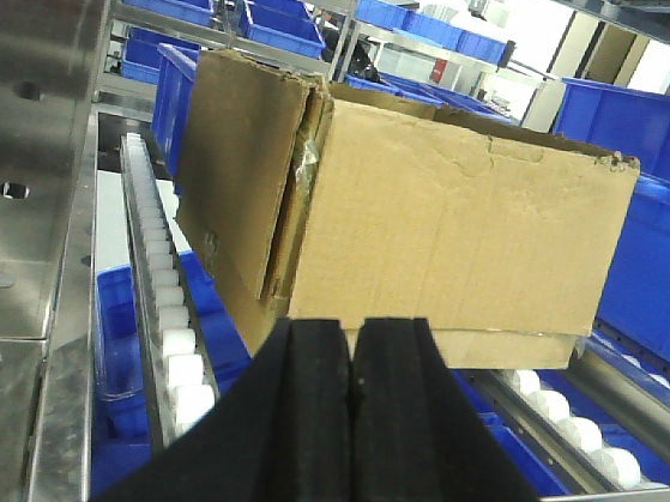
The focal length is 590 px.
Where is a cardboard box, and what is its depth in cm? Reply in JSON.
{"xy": [329, 207], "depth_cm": 38.8}
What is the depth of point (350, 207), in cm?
39.4
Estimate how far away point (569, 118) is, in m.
1.093
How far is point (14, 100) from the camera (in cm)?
28.2
